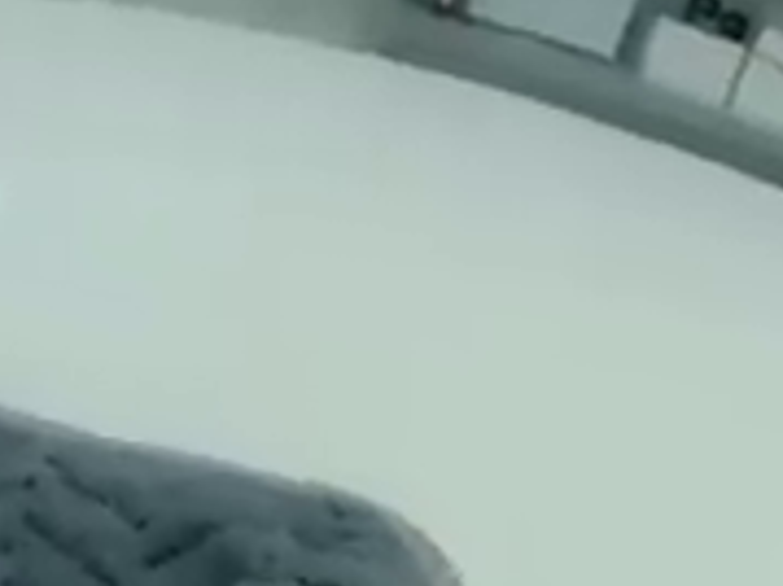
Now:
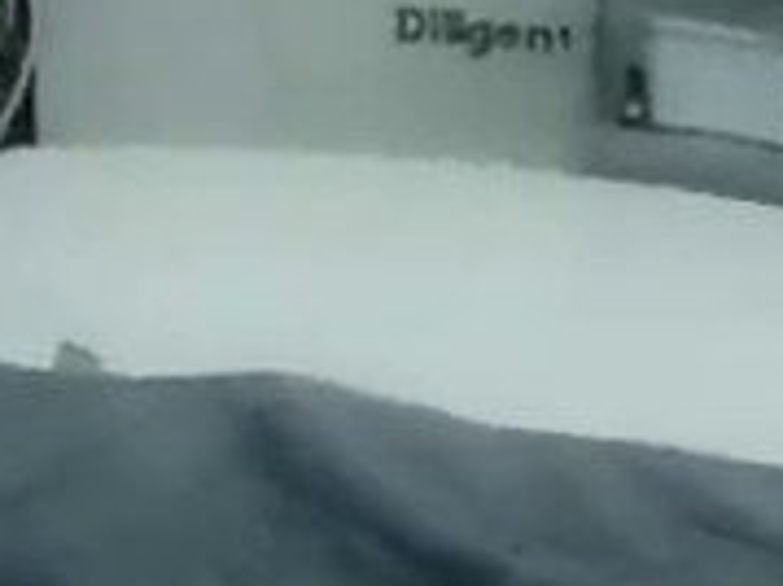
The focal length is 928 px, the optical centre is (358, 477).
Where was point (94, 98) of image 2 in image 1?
out of view
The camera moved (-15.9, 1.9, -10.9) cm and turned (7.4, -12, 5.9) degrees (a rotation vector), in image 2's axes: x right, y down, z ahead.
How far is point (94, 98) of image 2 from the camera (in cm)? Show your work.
Same point in image 1: out of view, so can't triangulate
Depth by eye: about 266.2 cm
